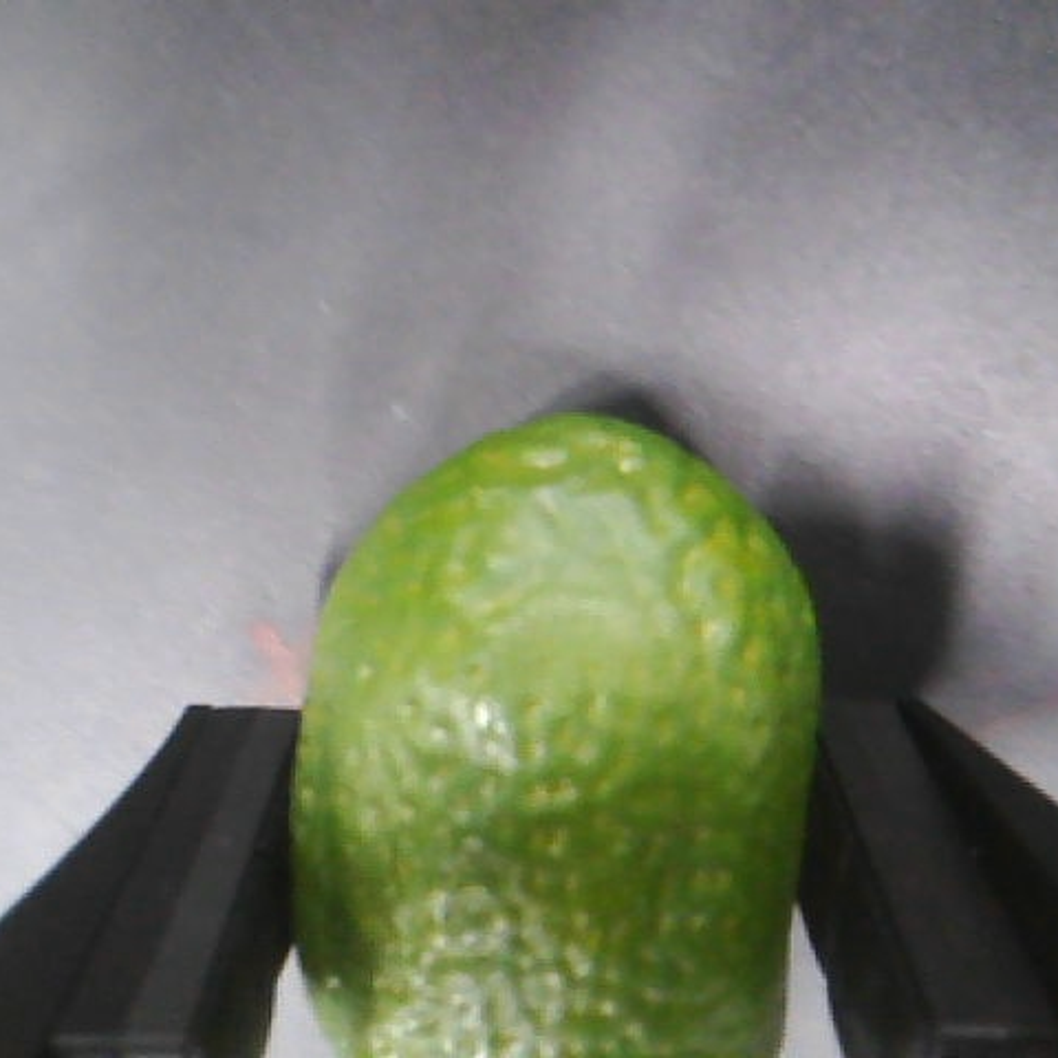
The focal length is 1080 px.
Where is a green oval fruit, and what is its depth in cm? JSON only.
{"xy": [560, 715], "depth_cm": 8.7}
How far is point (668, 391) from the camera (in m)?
0.124
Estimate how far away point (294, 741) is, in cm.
10.8
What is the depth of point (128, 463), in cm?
13.1
